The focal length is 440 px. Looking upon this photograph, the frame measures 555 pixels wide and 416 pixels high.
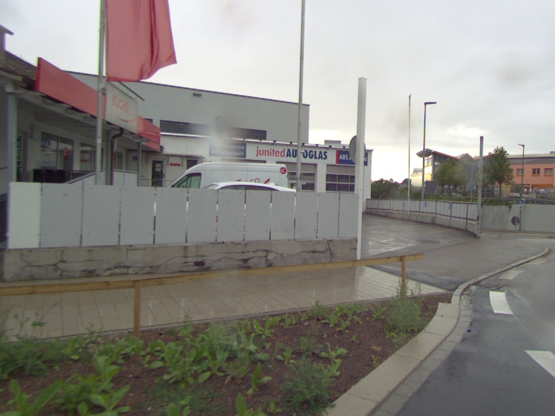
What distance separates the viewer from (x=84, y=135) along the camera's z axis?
2165 centimetres

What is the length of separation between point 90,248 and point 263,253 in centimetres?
284

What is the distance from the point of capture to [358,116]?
9.18 metres

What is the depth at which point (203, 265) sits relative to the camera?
7782mm

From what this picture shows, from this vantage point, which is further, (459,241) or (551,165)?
(551,165)

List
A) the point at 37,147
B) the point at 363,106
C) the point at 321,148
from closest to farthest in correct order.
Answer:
the point at 363,106 < the point at 37,147 < the point at 321,148

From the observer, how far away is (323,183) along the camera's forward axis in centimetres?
3248

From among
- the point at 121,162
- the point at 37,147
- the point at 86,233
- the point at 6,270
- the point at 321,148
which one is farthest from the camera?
the point at 321,148

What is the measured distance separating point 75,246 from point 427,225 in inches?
726

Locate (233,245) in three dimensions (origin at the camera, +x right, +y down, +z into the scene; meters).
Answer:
(-0.76, 0.63, 8.02)

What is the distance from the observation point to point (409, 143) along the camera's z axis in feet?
84.3

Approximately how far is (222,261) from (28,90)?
204 inches

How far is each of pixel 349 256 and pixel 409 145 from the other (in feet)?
60.1

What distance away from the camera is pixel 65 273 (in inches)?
272

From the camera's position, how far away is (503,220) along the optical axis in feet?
144

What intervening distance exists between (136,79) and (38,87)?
6.84 feet

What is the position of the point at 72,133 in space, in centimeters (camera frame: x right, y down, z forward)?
(-902, -323, 2072)

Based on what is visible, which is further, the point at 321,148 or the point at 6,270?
the point at 321,148

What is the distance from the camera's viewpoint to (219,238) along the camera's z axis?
26.3ft

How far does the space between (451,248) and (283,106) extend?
3675 cm

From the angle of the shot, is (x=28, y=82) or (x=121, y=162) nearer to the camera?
(x=28, y=82)

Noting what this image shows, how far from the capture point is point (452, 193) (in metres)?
66.8

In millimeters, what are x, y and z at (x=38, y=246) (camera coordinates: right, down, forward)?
(-3402, 531, 6815)
